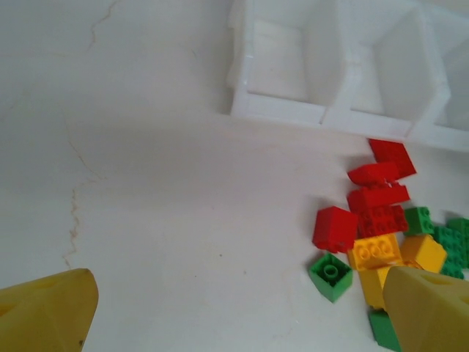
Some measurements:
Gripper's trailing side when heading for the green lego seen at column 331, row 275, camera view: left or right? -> left
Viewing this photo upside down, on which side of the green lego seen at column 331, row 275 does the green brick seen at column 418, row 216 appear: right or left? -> left
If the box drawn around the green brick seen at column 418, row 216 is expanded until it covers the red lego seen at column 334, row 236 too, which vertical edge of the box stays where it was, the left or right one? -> right
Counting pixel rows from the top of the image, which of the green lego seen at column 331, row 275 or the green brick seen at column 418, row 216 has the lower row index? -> the green brick
